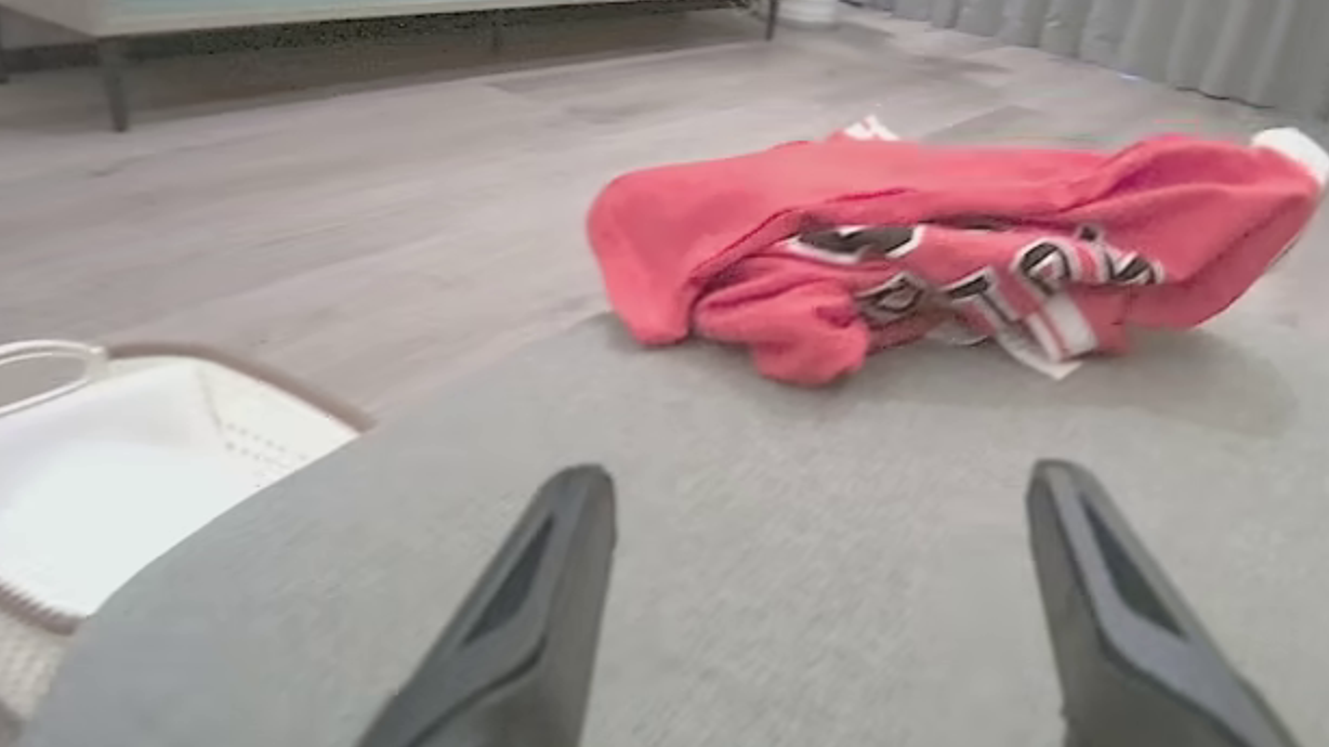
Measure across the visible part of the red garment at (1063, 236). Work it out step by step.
Physical size ~ 27.3 cm
Edges: (608, 282), (1314, 211)
Size in pixels = sqrt((1314 - 608)**2 + (282 - 211)**2) = 710 px
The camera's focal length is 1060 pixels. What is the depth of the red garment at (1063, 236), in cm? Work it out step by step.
Distance = focal length * physical size / size in pixels = 1060 * 27.3 / 710 = 40.8 cm
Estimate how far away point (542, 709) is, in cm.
8.1
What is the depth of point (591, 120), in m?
2.02
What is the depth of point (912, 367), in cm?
39.7
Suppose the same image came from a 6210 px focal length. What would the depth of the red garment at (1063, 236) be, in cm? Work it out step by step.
Distance = focal length * physical size / size in pixels = 6210 * 27.3 / 710 = 238.8 cm
